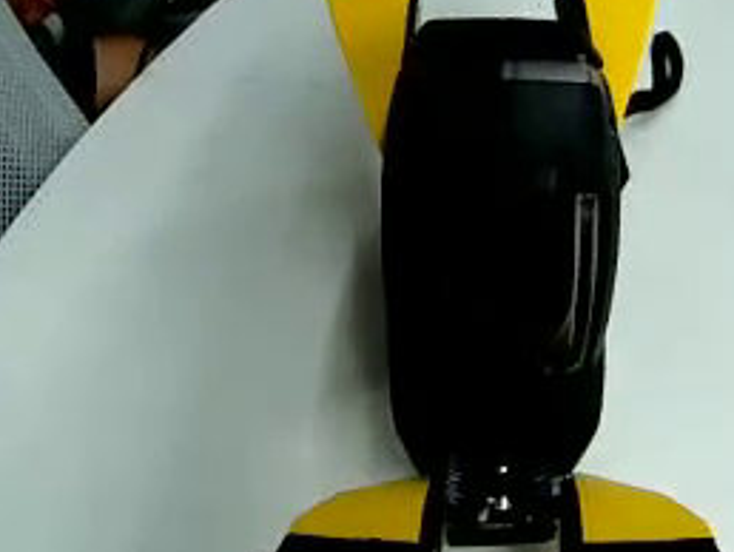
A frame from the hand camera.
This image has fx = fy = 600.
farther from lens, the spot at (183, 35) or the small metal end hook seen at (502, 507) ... the spot at (183, 35)
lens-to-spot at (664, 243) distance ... 17.5 cm
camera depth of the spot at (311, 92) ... 27.7 cm
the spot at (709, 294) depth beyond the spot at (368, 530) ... 6.9 cm
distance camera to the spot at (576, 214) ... 9.8 cm
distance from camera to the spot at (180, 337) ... 17.7 cm
